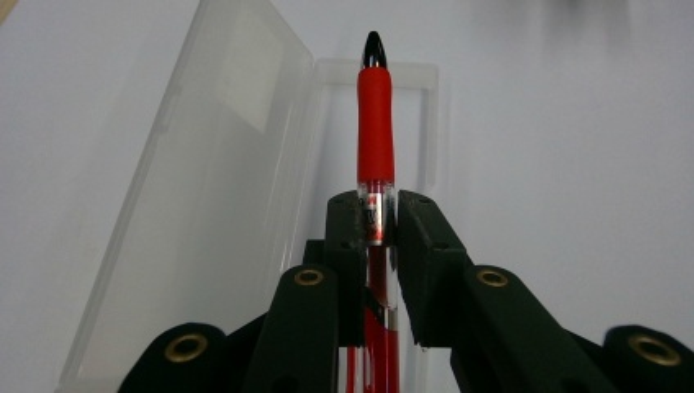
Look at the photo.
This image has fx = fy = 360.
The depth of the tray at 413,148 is 0.205 m.
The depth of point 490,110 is 0.211 m.
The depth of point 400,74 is 0.225 m.
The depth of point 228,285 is 0.165 m.
